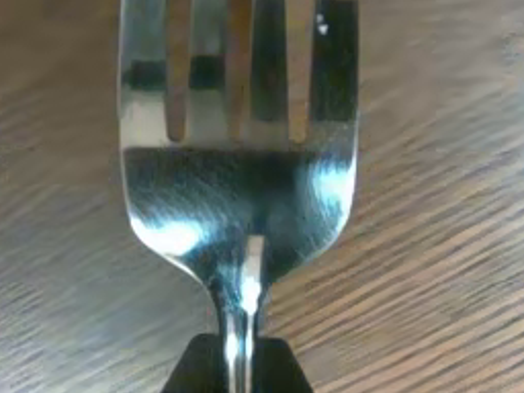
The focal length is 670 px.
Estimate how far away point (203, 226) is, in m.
0.087
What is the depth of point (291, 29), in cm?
8.2
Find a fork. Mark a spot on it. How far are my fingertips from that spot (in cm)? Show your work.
Where the fingertips would meet: at (232, 368), depth ≈ 9.5 cm
Fork: at (236, 199), depth ≈ 8.6 cm
Forward = object depth - fingertip depth = 8.6 - 9.5 = -0.9 cm
Right of the fingertips ≈ 0.1 cm
Down from the fingertips ≈ -2.5 cm
Total distance = √(forward² + right² + down²) = √((-0.9)² + 0.1² + (-2.5)²) = 2.7 cm
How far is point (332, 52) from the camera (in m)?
0.083
